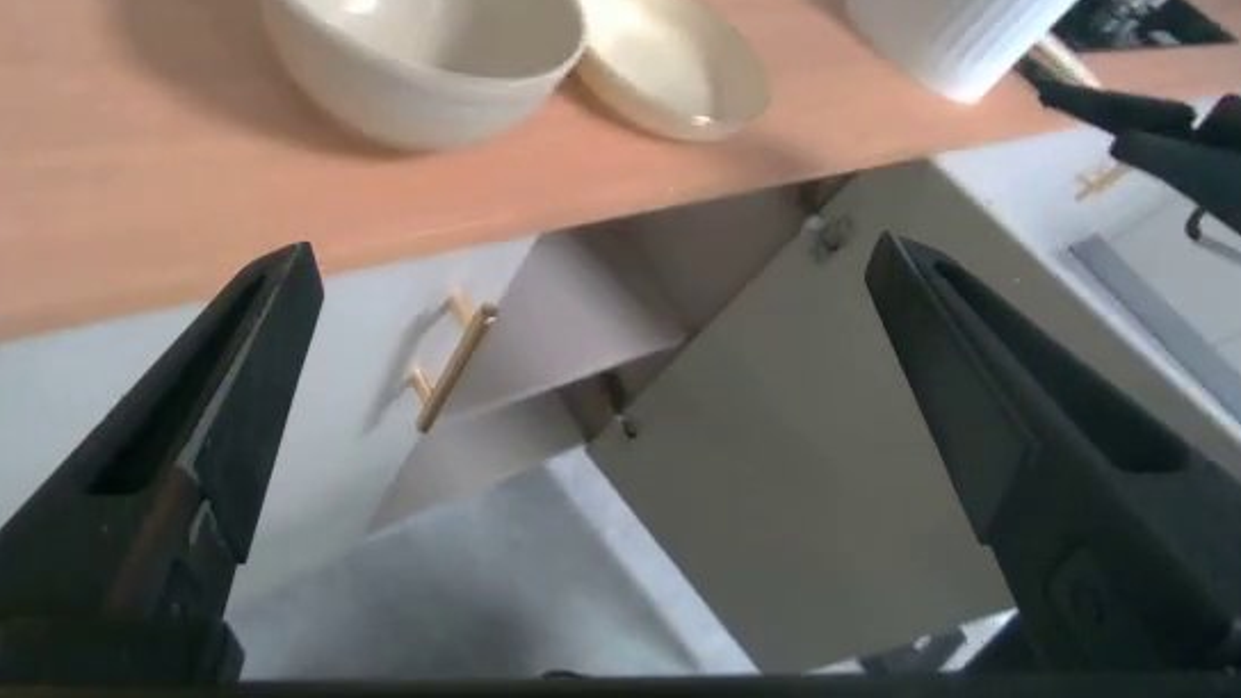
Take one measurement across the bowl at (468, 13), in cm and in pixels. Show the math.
Actual span ≈ 13.6 cm
Endpoints: (263, 13), (580, 13)
Span in the image = 580 − 263 = 317 px
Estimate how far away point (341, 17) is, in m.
0.33
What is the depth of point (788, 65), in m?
0.53
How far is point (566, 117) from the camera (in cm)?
37.3
